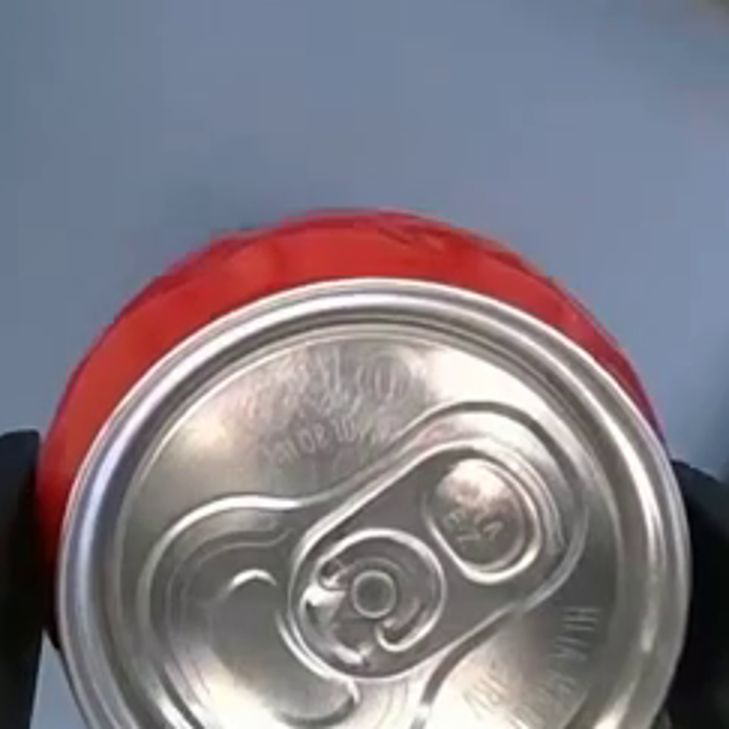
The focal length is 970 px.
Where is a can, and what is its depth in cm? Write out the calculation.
Pixel: (361, 505)
Endpoints: (57, 591), (678, 504)
Apparent size = sqrt((678 - 57)^2 + (591 - 504)^2) = 627 px
Real size: about 5.4 cm
Distance = focal length * real size / apparent size = 970 * 5.4 / 627 = 8.4 cm
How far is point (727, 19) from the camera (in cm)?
20.5
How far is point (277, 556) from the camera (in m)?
0.09
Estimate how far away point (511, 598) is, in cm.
8.7
